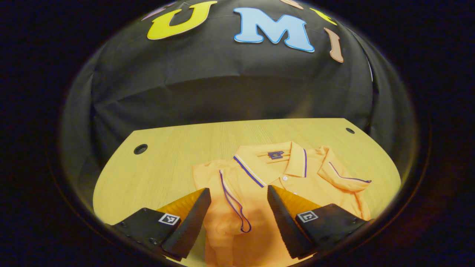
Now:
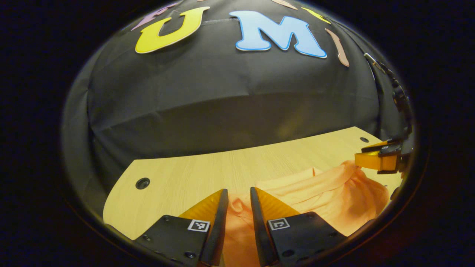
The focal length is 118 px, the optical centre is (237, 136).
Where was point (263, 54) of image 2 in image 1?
[256, 46]
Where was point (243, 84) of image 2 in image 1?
[236, 68]
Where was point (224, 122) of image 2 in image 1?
[218, 98]
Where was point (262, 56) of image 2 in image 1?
[255, 47]
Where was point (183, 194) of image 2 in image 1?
[177, 152]
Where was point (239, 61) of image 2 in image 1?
[235, 50]
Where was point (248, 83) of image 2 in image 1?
[241, 67]
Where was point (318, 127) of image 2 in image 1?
[302, 110]
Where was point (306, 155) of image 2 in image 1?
[286, 130]
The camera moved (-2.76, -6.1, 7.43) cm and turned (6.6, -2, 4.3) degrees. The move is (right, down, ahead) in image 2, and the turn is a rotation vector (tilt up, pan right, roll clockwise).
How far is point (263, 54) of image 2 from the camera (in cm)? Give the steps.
In image 1: (256, 46)
Lens distortion: too large to triangulate
Depth by eye: about 28.4 cm
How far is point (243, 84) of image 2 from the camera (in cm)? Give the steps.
In image 1: (236, 68)
Lens distortion: too large to triangulate
Depth by eye: about 33.0 cm
